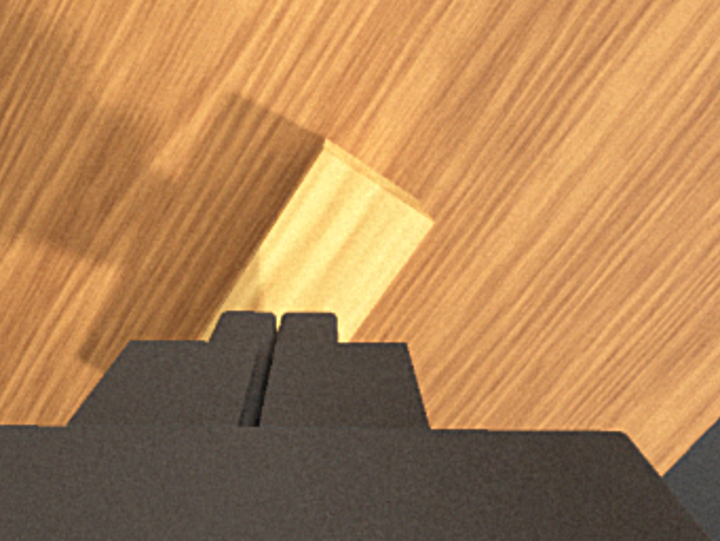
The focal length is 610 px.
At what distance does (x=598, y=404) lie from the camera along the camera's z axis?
0.576ft

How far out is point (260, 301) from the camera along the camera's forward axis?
137mm

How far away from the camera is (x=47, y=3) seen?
0.455 ft

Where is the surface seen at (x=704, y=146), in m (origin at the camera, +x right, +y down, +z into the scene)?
(0.085, -0.031, 0.155)

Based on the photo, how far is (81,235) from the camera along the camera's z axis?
156mm

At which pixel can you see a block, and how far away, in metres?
(330,246), 0.134 metres

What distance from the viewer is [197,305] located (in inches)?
6.41

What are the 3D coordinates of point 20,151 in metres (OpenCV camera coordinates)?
(-0.086, -0.030, 0.149)

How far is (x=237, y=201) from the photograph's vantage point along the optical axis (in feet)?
0.51

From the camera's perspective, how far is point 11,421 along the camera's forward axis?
0.17m

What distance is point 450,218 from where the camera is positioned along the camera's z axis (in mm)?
158
